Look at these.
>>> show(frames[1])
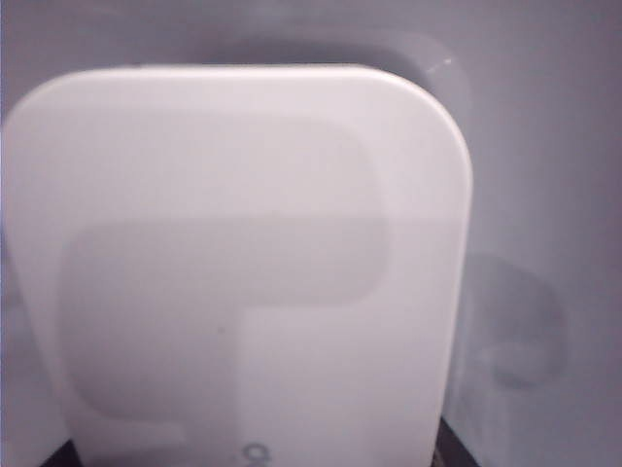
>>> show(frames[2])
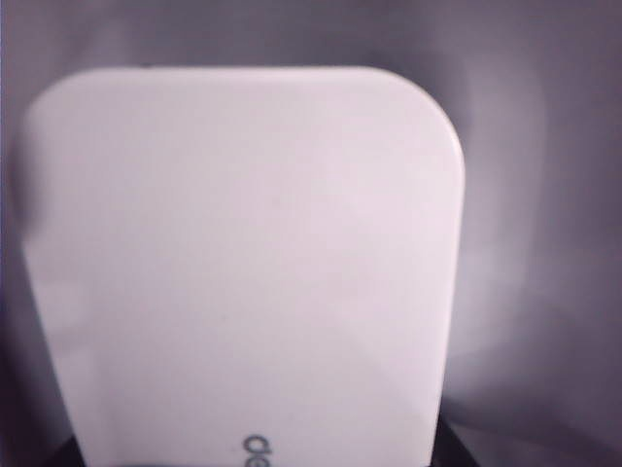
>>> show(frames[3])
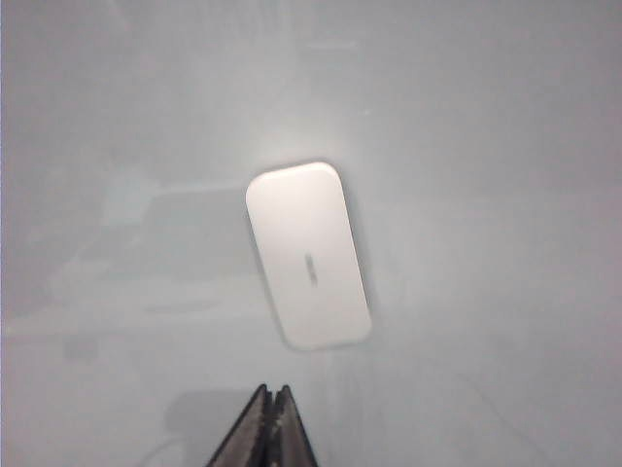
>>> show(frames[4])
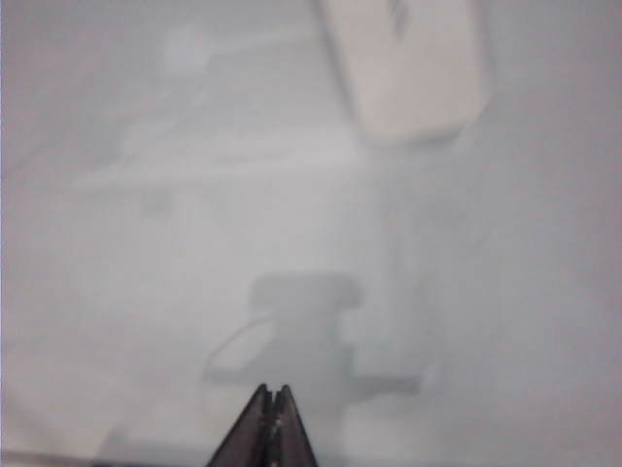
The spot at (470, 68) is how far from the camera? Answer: 21.5 centimeters
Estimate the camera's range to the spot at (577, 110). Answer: 22.2 centimeters
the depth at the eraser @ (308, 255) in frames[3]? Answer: 29.8 centimeters
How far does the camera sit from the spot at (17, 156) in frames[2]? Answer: 5.9 centimeters
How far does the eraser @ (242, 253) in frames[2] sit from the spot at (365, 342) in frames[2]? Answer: 2.3 centimeters
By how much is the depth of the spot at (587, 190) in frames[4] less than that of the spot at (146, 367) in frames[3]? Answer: 9.9 centimeters
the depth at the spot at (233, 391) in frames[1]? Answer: 7.0 centimeters
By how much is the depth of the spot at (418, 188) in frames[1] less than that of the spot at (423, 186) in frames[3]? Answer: 23.1 centimeters
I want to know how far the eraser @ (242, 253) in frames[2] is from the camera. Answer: 6.2 centimeters
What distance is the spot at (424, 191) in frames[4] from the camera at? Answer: 25.7 centimeters
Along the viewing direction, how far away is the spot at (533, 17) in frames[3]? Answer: 25.6 centimeters
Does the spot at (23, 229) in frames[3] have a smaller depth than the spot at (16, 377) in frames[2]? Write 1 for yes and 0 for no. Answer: 0
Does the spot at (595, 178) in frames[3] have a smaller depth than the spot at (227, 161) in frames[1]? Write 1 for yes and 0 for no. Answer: 0
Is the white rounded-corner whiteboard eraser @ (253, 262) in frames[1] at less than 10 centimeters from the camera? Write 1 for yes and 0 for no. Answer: 1
